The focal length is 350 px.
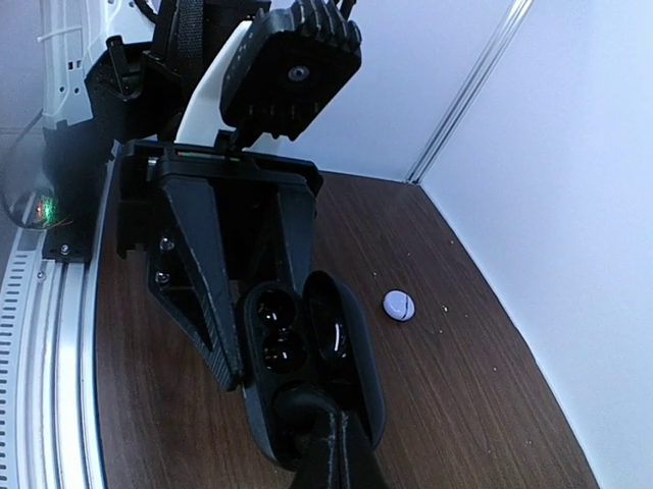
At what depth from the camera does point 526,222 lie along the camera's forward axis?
2.097ft

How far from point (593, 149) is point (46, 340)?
0.878m

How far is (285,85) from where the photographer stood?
0.352 feet

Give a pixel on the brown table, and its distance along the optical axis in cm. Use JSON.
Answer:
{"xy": [459, 408], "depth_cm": 43.3}

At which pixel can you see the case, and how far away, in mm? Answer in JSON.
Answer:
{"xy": [275, 335], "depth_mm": 111}

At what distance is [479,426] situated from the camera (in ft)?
1.379

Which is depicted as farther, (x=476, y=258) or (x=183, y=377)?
(x=476, y=258)

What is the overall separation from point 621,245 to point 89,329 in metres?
0.799

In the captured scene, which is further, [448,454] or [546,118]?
[546,118]

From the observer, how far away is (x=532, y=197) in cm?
62.8

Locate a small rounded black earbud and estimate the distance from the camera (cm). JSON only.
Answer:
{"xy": [298, 399], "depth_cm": 9.8}

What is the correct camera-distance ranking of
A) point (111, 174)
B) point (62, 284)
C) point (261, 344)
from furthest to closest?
point (111, 174), point (62, 284), point (261, 344)

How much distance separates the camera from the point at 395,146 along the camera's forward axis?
83.3cm

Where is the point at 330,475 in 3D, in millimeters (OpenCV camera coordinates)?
(0, 49, 61)

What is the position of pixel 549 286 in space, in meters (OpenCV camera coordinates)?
(0.429, 0.087, 0.586)

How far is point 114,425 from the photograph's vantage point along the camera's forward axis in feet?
0.843

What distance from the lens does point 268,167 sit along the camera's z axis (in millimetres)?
166

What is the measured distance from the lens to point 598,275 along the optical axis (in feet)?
1.634

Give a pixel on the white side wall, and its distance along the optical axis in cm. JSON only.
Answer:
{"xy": [571, 204], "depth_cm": 55.1}

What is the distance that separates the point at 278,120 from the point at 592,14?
776 mm

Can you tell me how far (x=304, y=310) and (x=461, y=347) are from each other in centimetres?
48.0
